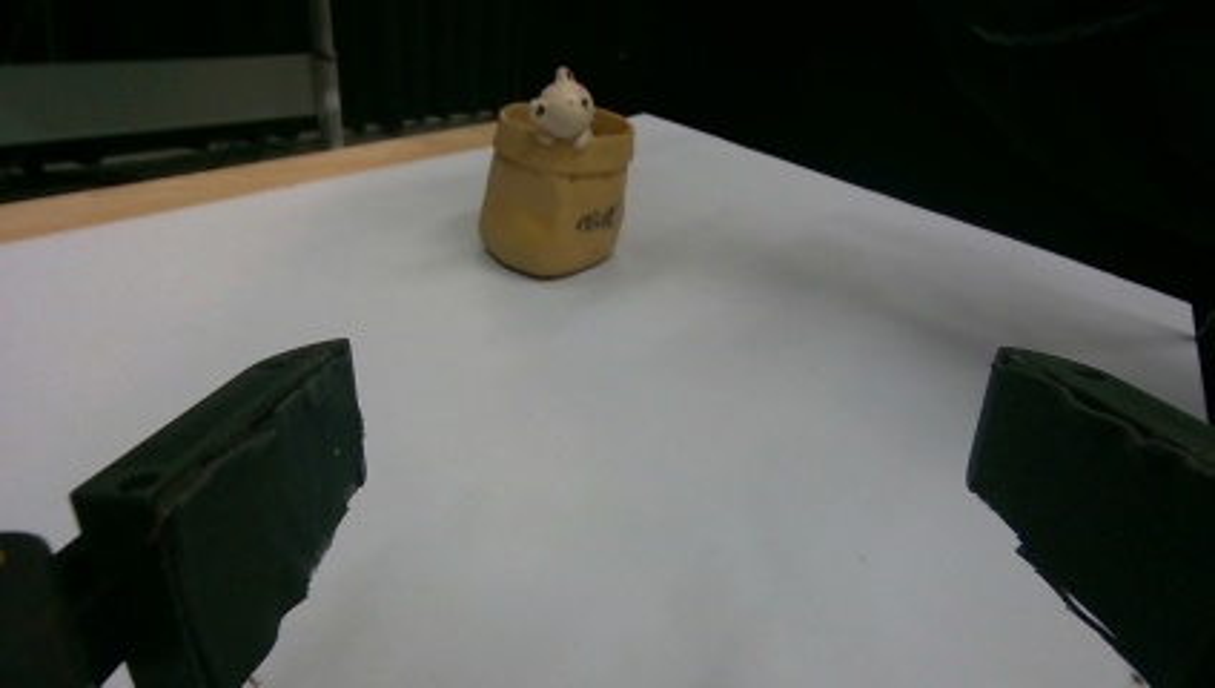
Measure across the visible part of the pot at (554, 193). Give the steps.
Actual size ≈ 7.6 cm
Edge pixels: (488, 181), (624, 201)
Apparent size = √((624 − 488)² + (201 − 181)²) = 137 px
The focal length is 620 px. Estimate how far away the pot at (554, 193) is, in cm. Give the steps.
Depth = focal length × actual size ÷ apparent size = 620 × 7.6 ÷ 137 = 34.4 cm
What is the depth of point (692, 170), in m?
0.539
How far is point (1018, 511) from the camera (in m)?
0.082
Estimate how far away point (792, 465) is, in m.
0.251
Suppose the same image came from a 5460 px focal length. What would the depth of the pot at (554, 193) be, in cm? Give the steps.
Depth = focal length × actual size ÷ apparent size = 5460 × 7.6 ÷ 137 = 302.9 cm
